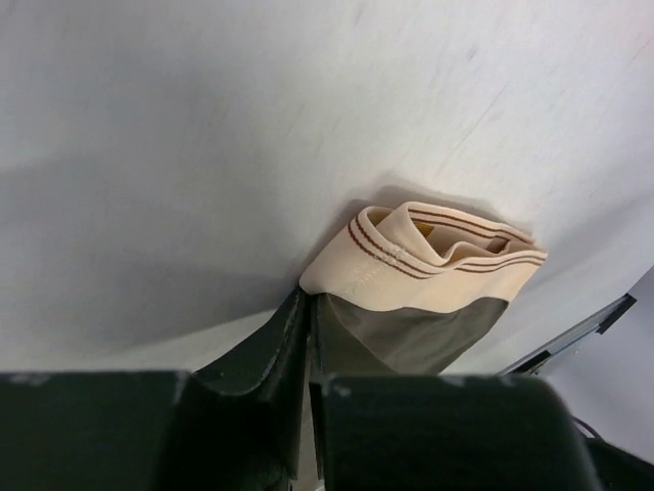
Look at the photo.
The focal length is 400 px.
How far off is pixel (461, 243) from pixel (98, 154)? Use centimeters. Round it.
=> ~14 centimetres
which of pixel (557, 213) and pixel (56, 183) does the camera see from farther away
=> Pixel (557, 213)
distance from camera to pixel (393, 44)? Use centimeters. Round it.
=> ~10 centimetres
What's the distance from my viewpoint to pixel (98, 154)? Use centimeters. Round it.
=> ~8 centimetres
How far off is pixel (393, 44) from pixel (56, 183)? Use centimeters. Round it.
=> ~8 centimetres
